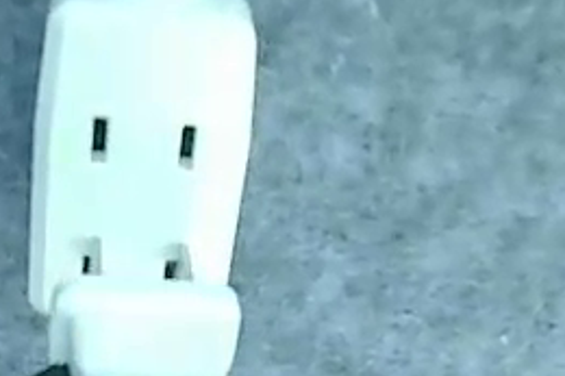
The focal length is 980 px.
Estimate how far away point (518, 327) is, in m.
0.169
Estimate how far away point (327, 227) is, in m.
0.159
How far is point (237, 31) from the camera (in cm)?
12.8
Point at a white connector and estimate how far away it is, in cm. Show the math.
Location: (148, 68)
Endpoints: (32, 245), (231, 258)
Size in pixels = √((231 − 32)² + (258 − 245)²) = 199 px
Actual size ≈ 2.7 cm
Depth = focal length × actual size / size in pixels = 980 × 2.7 / 199 = 13.3 cm
